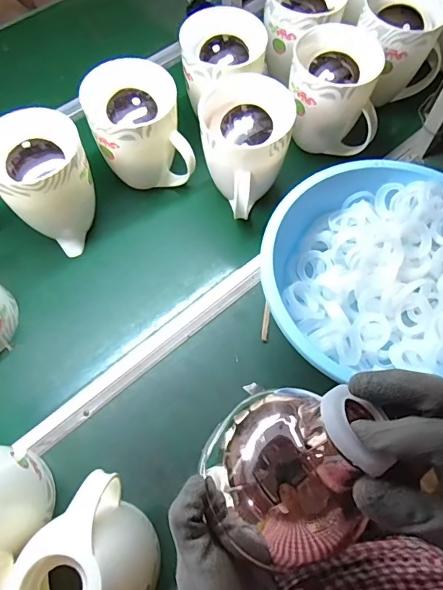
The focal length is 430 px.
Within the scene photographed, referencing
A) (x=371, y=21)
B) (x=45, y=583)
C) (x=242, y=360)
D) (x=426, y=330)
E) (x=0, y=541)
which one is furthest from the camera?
(x=371, y=21)

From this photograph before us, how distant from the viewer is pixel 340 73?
0.762m

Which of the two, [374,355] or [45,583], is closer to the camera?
[45,583]

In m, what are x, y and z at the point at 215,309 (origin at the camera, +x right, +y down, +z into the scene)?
(-0.010, 0.024, 0.725)

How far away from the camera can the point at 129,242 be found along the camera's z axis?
2.616 ft

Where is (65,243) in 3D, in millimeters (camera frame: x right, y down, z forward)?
(-280, -93, 767)

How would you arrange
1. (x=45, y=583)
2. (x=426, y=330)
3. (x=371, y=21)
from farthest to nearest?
(x=371, y=21)
(x=426, y=330)
(x=45, y=583)

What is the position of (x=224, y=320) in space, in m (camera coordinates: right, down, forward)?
(0.004, 0.043, 0.715)

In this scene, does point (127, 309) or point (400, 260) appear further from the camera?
point (127, 309)

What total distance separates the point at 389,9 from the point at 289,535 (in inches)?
36.64

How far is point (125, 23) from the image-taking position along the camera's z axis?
1101 millimetres

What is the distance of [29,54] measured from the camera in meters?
1.062

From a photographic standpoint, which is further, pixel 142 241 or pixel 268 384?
pixel 142 241

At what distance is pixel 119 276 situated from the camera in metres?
0.768

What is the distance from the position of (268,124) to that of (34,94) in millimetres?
733

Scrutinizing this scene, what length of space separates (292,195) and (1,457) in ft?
1.768

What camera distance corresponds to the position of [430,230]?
673mm

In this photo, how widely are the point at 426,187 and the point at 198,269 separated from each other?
392mm

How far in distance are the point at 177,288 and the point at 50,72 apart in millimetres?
754

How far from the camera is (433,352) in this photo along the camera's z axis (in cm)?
59.4

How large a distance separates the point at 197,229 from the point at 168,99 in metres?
0.225

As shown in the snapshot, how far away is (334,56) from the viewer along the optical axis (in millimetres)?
763

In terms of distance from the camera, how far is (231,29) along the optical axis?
2.466 feet
